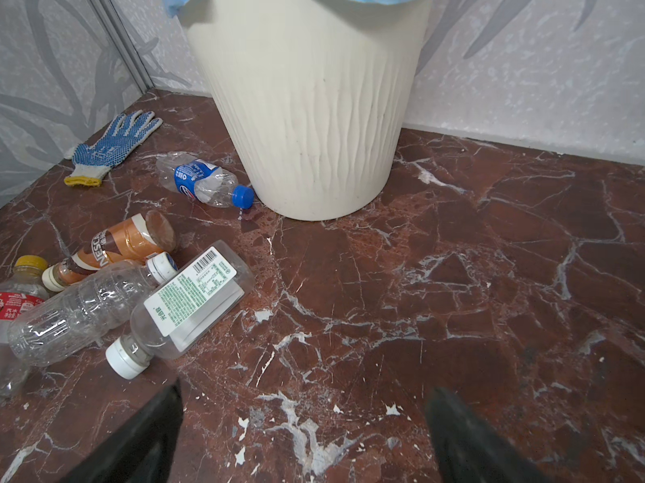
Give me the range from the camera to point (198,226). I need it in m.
about 0.388 m
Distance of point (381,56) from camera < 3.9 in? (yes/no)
no
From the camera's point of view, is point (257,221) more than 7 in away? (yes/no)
yes
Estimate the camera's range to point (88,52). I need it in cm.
about 56.2 cm
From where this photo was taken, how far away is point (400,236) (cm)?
about 35.6 cm
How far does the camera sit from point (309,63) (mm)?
about 211 mm
